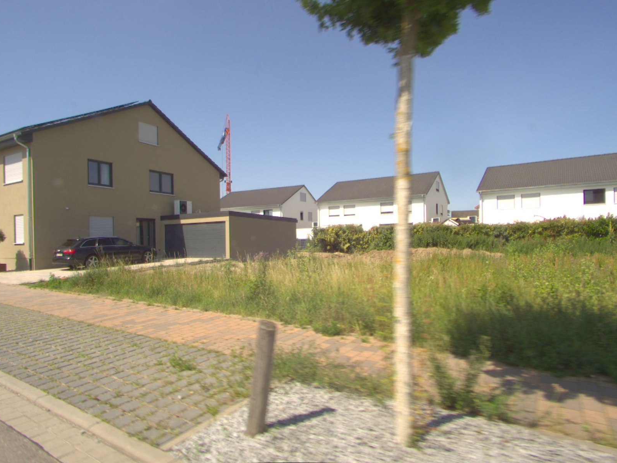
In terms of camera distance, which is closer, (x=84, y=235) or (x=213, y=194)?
(x=84, y=235)

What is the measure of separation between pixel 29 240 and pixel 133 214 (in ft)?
18.0

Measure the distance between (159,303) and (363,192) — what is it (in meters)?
42.6

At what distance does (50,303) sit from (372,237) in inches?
1089

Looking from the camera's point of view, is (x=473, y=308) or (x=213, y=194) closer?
(x=473, y=308)

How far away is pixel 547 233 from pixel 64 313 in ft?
94.5

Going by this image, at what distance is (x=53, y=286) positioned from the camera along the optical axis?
36.3ft

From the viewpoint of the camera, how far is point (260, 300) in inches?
294

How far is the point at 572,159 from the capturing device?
4139 cm

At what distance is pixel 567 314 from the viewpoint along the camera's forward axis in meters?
5.34

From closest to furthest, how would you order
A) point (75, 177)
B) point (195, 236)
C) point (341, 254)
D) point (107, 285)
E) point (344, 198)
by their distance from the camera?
1. point (107, 285)
2. point (75, 177)
3. point (195, 236)
4. point (341, 254)
5. point (344, 198)

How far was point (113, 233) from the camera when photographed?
20.6 meters

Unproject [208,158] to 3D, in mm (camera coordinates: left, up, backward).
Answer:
(7180, 5023, -26902)

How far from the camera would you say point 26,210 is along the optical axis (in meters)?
17.4

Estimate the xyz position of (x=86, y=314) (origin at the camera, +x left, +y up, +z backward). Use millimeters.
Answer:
(4426, -1584, -7325)

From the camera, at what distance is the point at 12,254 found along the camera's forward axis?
18051 mm

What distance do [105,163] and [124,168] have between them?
1150mm

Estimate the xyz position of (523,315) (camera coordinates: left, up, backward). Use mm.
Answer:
(-3227, -1212, -5820)

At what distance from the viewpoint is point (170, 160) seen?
79.3 ft

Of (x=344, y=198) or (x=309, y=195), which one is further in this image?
(x=309, y=195)

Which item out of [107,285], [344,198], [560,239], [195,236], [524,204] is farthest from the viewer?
[344,198]

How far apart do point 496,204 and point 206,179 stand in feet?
96.7

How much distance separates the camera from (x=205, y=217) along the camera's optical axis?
71.0 ft
